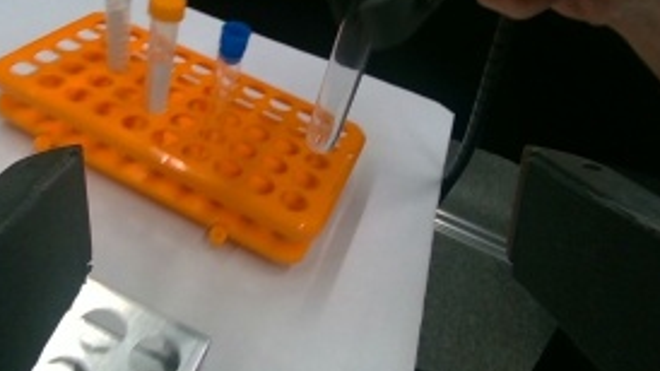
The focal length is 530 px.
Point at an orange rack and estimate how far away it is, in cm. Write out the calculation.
Position in the image: (225, 162)
Edge pixels: (10, 54), (333, 205)
Size in pixels = sqrt((333 - 10)^2 + (205 - 54)^2) = 357 px
True size ≈ 24.0 cm
Distance = focal length * true size / size in pixels = 530 * 24.0 / 357 = 35.6 cm
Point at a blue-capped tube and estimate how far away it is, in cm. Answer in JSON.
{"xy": [230, 59], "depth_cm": 28.8}
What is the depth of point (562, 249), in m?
0.080
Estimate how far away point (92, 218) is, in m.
0.328
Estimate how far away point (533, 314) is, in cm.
120.4
